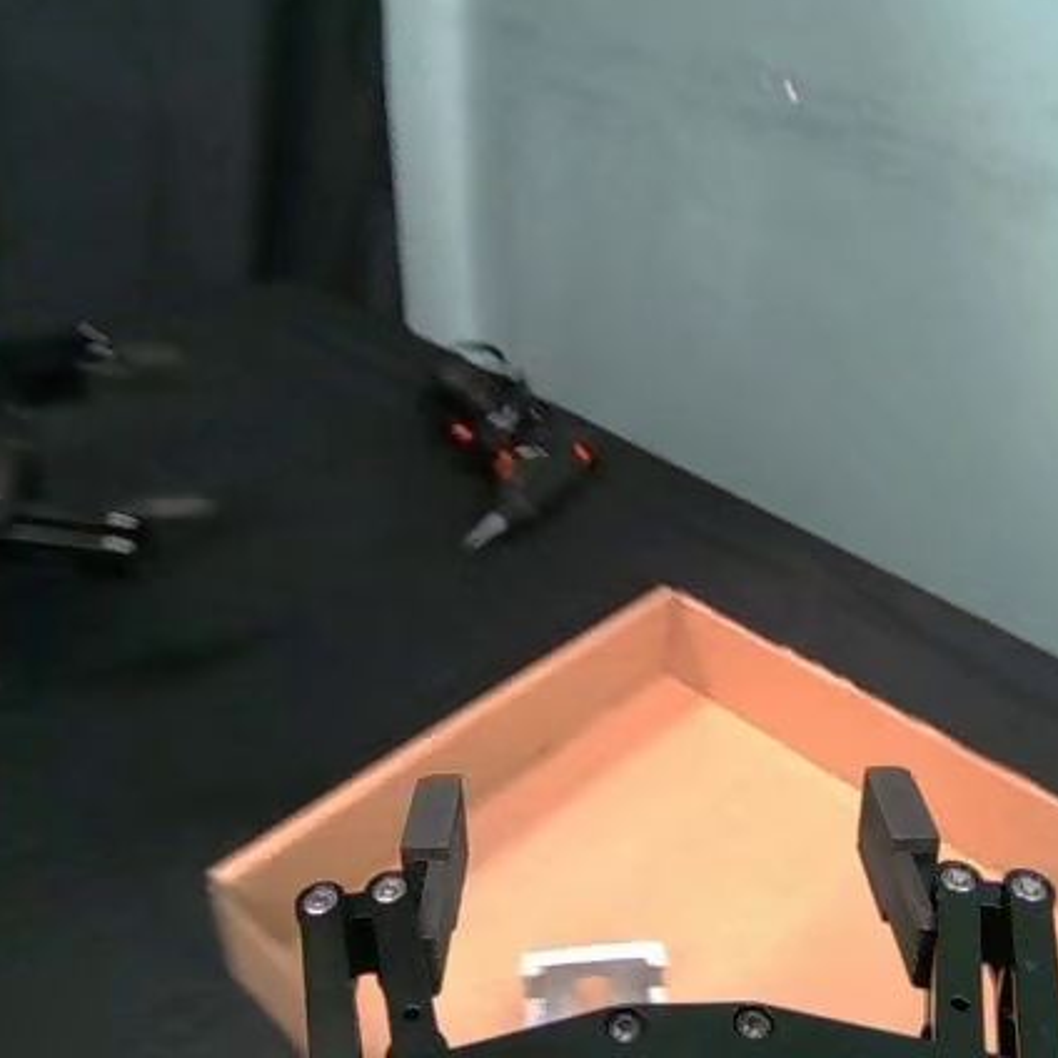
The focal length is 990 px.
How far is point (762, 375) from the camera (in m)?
0.875
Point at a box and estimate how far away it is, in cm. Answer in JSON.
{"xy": [642, 834], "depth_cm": 33.6}
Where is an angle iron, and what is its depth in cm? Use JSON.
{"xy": [592, 974], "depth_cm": 25.1}
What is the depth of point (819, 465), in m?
0.856
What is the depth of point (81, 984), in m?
0.278
